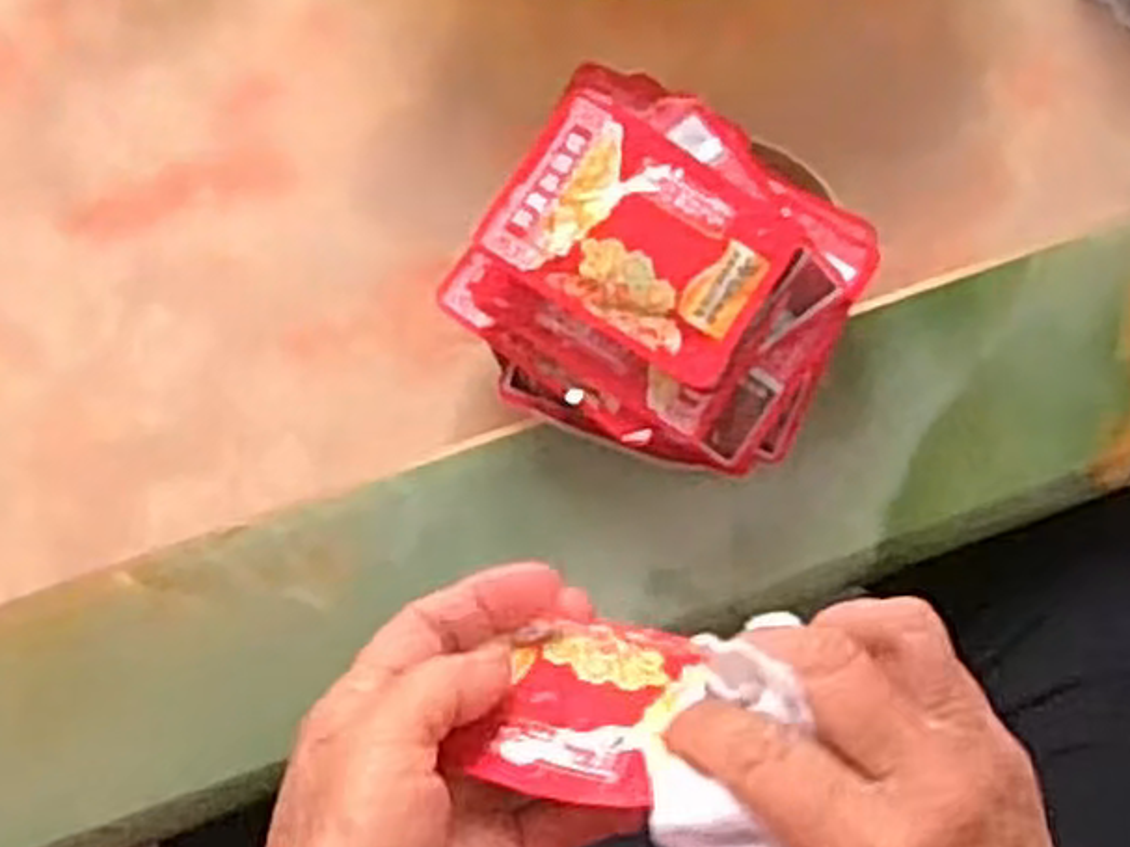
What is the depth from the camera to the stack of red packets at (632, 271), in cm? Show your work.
Edges: (502, 188), (820, 382)
Actual size across the view ≈ 13.9 cm
Apparent size = √((820 - 502)² + (382 - 188)²) = 373 px
Focal length ≈ 1390 px
Depth = focal length × actual size / apparent size = 1390 × 13.9 / 373 = 51.8 cm
